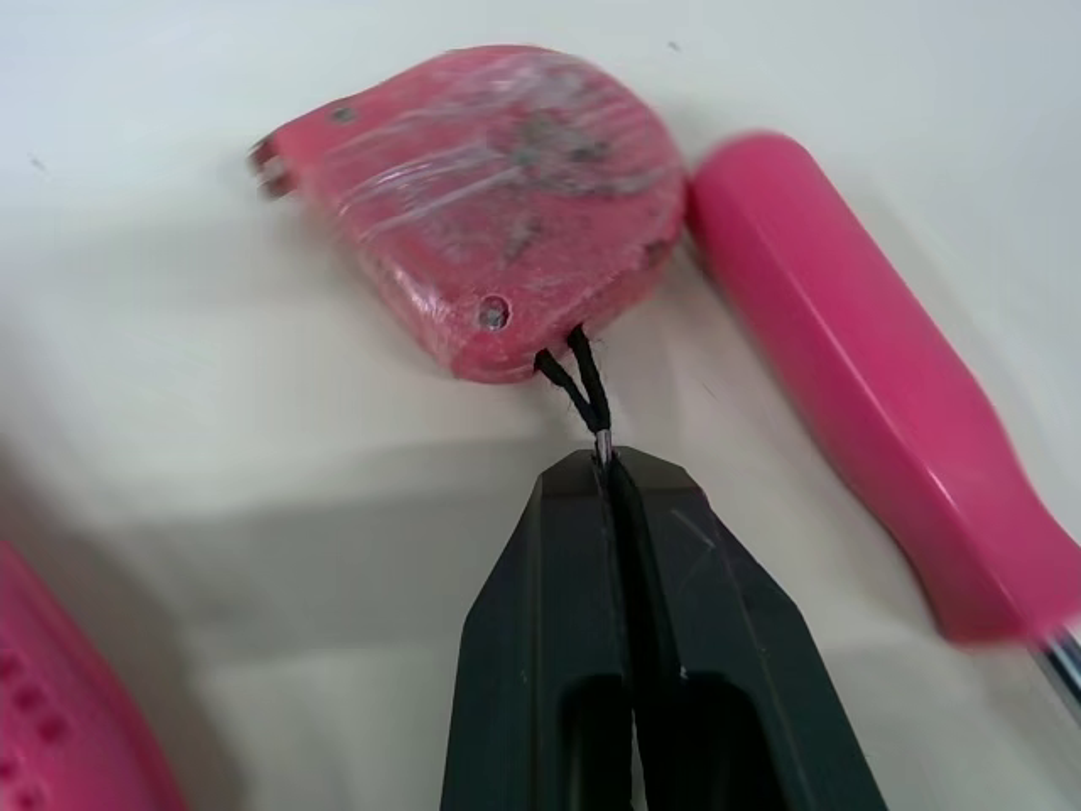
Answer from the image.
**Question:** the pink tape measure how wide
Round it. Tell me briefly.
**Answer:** Side to side, the width of the pink tape measure is about 6 cm.

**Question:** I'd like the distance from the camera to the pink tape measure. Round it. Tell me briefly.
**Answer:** The range from the camera to the pink tape measure is 10 cm.

